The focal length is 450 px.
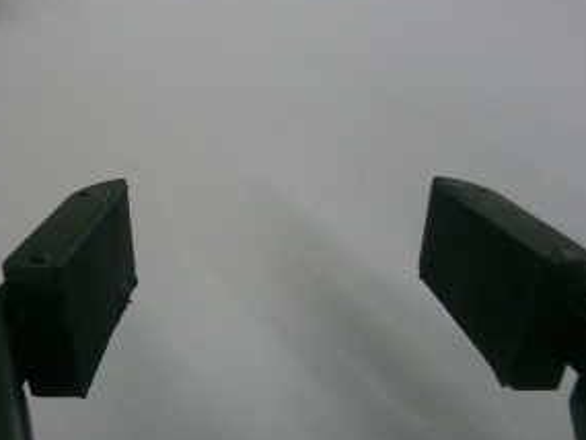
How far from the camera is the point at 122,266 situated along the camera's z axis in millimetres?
95

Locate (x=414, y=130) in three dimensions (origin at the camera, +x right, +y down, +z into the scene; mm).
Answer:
(47, -35, 182)

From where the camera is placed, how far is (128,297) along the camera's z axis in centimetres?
9.8

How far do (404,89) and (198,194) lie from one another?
97 mm

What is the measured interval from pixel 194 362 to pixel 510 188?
0.12 m

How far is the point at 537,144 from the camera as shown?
6.71 inches

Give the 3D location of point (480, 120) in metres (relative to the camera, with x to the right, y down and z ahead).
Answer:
(0.071, -0.038, 0.180)

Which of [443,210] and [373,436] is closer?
[443,210]

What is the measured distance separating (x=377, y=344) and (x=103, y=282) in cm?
9.0

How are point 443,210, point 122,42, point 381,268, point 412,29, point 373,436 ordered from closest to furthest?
1. point 443,210
2. point 373,436
3. point 381,268
4. point 412,29
5. point 122,42

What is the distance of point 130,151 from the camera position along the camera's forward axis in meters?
0.20

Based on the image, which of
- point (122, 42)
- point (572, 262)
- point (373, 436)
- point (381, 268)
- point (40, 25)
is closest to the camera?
point (572, 262)

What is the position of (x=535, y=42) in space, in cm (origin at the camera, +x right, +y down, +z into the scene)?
(10.0, -7.4, 19.6)

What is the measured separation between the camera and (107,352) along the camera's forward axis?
0.15 metres

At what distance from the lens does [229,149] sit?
19.0 centimetres

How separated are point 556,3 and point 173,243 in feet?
0.64

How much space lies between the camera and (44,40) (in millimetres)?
258

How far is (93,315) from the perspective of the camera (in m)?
0.08

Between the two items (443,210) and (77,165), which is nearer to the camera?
(443,210)

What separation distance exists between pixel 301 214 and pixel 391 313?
1.90 inches

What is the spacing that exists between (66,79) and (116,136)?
0.06 m

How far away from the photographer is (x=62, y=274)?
66mm

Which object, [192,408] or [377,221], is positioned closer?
[192,408]
